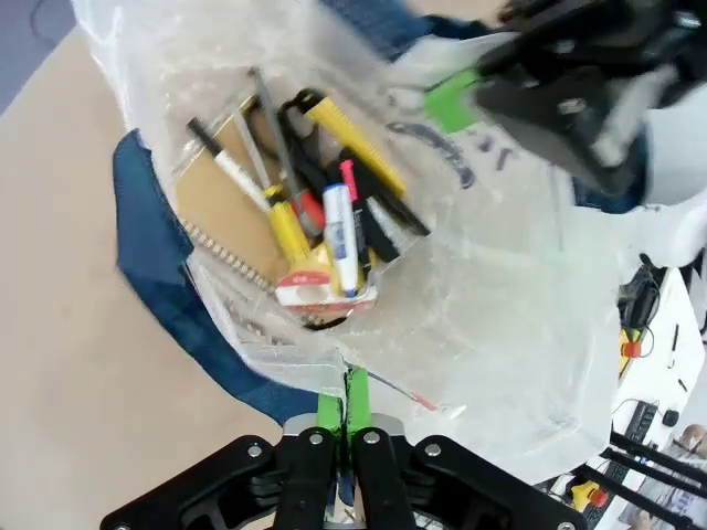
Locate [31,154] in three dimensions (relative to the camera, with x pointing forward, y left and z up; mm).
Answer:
(284, 329, 132)

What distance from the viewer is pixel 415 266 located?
1.413 ft

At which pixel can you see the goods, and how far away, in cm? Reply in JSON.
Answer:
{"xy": [340, 237], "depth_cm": 35.1}

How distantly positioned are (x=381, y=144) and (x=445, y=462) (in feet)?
1.196

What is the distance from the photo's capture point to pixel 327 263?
0.360 m

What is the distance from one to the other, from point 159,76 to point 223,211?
0.157 meters

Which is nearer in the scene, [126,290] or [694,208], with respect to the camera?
[126,290]

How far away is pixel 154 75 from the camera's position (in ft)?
1.046

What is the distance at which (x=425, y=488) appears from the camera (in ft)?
0.311

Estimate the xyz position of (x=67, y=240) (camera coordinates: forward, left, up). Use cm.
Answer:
(31.5, 28.7, 4.5)

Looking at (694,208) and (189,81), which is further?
(694,208)

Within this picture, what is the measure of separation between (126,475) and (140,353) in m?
0.152

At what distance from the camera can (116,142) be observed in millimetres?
320

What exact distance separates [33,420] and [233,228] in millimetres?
318

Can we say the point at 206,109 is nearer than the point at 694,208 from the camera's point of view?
Yes

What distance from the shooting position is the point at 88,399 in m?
0.341

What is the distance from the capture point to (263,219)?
0.386 m

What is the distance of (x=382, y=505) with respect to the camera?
0.077m
